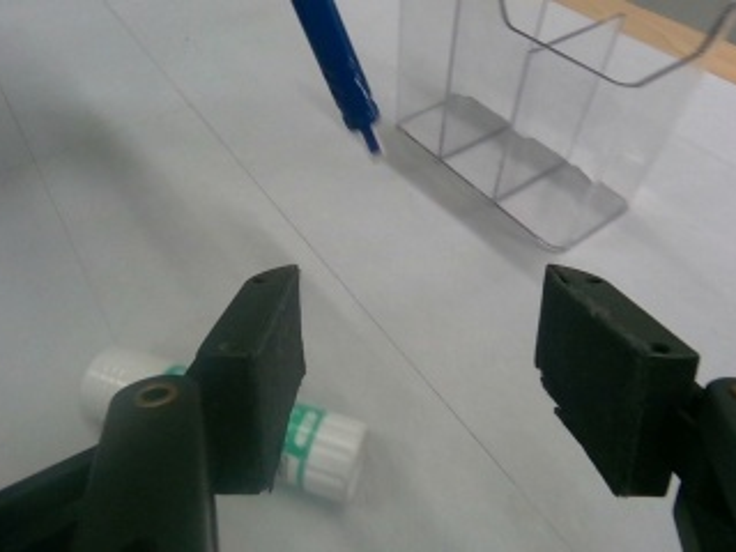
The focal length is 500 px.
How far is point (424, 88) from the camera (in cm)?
25.3
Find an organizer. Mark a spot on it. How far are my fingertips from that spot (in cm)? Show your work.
Where the fingertips would meet: at (415, 313), depth ~ 11.2 cm
Organizer: at (541, 93), depth ~ 19.2 cm
Forward = object depth - fingertip depth = 19.2 - 11.2 = 8.0 cm
Right of the fingertips ~ 5.5 cm
Down from the fingertips ~ -7.9 cm
Distance = sqrt(forward**2 + right**2 + down**2) = sqrt(8.0**2 + 5.5**2 + (-7.9)**2) = 12.5 cm
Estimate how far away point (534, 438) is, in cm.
17.6
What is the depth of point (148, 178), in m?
0.263
